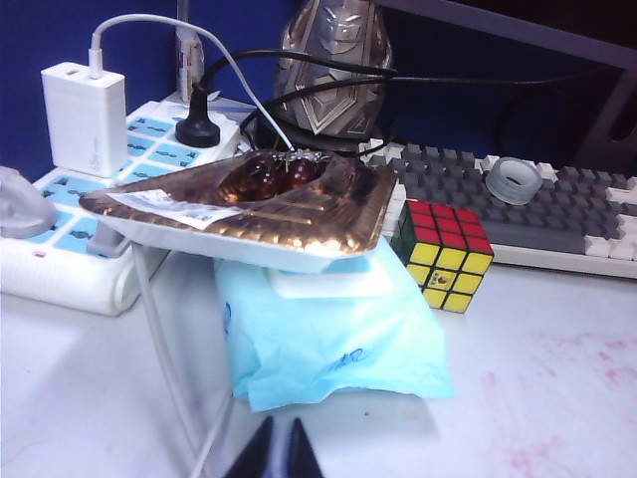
> In this picture, how far from the camera is the power strip at (x=70, y=229)?
Close to 280 millimetres.
> How far from the camera would you say the spot at (x=36, y=443) is?
Estimated at 209 millimetres.
> Is the blue pack at (x=328, y=340) more than 100 millimetres from where the picture was taken? Return a boolean.
True
> camera to the spot at (x=197, y=23) distance pls
I'd estimate 543 millimetres.
> I'd like the distance from the camera to the spot at (x=77, y=82).
Around 294 millimetres.
